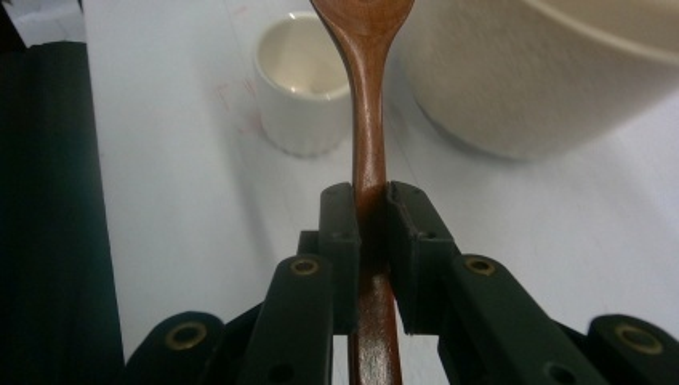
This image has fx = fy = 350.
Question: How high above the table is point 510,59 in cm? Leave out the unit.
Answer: 9.6

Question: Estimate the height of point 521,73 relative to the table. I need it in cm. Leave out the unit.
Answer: 9.2

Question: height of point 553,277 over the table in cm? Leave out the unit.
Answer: 0.0

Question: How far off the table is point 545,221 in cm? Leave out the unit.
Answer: 0.0

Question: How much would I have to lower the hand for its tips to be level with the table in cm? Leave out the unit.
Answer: 11.5

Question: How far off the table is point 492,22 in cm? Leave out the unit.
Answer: 10.6

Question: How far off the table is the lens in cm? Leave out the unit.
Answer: 22.0

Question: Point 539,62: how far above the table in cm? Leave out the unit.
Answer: 10.2

